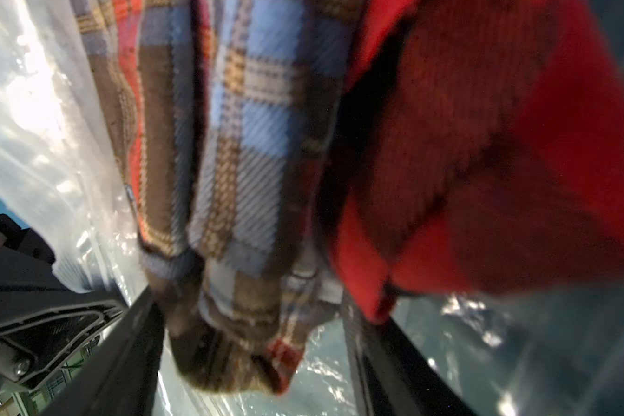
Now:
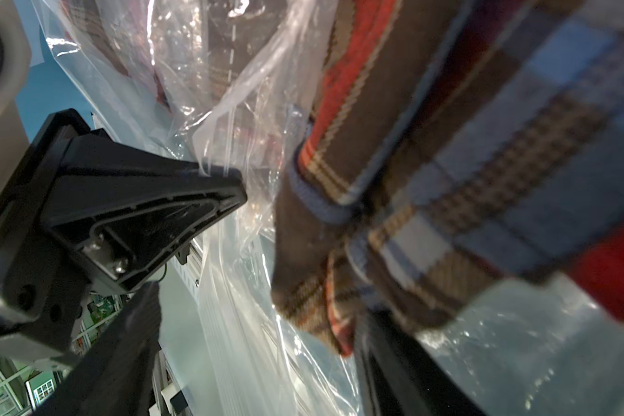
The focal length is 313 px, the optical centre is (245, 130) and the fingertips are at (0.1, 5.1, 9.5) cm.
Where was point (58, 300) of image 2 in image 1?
out of view
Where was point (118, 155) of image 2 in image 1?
[18, 269]
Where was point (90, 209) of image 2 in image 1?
out of view
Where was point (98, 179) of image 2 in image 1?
out of view
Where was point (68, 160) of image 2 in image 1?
out of view
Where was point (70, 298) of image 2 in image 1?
out of view
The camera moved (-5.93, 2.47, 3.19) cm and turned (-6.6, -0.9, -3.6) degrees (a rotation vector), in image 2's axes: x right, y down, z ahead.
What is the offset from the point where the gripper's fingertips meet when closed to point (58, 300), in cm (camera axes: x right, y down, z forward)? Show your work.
Same point in image 1: out of view, so can't triangulate
Depth ≈ 13.0 cm
Right of the camera ≈ -7.8 cm
Down from the camera ≈ 6.6 cm
Offset = (right, down, depth) − fingertips = (-7.8, 6.6, 13.0) − (0.1, 5.1, 9.5) = (-7.9, 1.5, 3.5) cm
Between the fingers? no
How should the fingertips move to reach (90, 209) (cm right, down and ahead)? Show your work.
Same point in image 1: out of view, so can't triangulate
Depth ≈ 12.5 cm
Right of the camera ≈ -6.2 cm
Down from the camera ≈ 3.0 cm
Offset = (right, down, depth) − fingertips = (-6.2, 3.0, 12.5) − (0.1, 5.1, 9.5) = (-6.3, -2.1, 3.0) cm
Between the fingers? no
